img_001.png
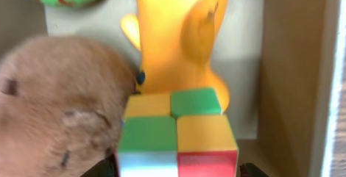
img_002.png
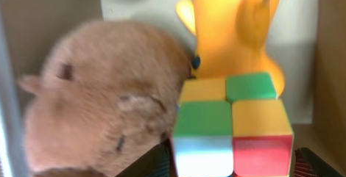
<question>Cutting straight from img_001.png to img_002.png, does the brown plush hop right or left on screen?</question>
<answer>right</answer>
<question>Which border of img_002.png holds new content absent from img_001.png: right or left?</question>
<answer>left</answer>
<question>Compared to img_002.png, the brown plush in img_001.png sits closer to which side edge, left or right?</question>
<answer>left</answer>
